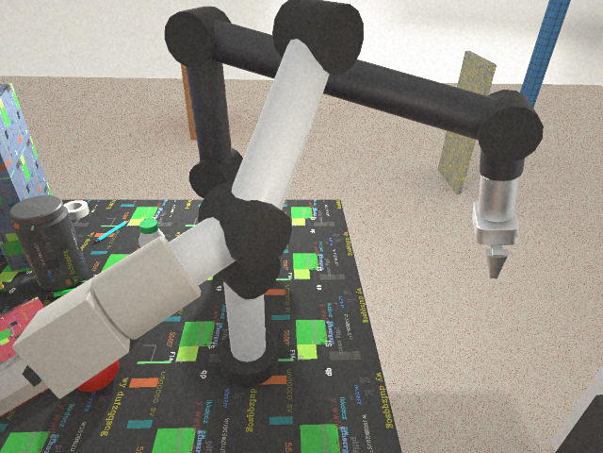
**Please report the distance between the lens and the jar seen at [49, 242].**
About 662mm

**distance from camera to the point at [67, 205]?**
About 922mm

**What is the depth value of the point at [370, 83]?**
About 551mm

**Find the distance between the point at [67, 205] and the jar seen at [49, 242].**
About 296mm

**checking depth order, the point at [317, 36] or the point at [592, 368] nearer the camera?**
The point at [317, 36]

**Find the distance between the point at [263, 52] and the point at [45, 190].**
About 591mm

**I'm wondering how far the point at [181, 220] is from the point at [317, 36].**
About 630mm

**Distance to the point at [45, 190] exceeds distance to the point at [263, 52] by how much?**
About 289mm

